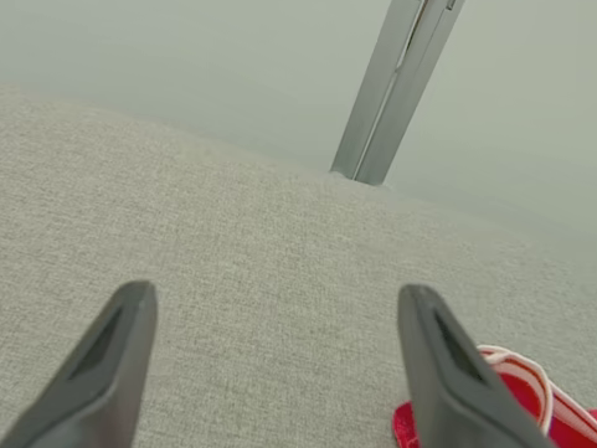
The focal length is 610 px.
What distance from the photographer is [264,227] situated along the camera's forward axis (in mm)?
356

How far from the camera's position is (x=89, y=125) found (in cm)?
42.3

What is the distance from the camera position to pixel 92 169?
1.180 ft

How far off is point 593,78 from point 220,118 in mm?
444

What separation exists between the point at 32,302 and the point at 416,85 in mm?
592

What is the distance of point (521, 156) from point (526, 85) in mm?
91

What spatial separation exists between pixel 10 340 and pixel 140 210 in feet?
0.395

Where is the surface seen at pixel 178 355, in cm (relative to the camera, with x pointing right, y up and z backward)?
(-5.1, -5.5, -24.8)

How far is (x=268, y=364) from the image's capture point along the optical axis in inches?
10.22

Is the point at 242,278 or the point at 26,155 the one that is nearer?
the point at 242,278

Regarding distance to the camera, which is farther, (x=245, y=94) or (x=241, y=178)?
(x=245, y=94)

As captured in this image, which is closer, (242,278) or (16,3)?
(242,278)

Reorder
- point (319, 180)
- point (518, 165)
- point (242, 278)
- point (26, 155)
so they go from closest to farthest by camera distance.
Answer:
point (242, 278) → point (26, 155) → point (319, 180) → point (518, 165)

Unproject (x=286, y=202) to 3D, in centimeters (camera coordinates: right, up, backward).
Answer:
(-0.9, 1.4, -39.5)

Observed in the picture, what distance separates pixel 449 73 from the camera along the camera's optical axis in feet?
2.430

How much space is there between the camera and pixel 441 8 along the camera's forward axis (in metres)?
0.706

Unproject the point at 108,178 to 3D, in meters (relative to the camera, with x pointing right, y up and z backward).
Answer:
(-0.113, 0.027, -0.354)

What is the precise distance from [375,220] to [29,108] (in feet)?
0.829

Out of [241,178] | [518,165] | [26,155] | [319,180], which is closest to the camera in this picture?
[26,155]

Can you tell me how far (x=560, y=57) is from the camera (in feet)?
2.385

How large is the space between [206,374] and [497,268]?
0.234 m

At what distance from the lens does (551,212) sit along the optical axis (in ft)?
2.690

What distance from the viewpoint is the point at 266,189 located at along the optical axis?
40.5cm
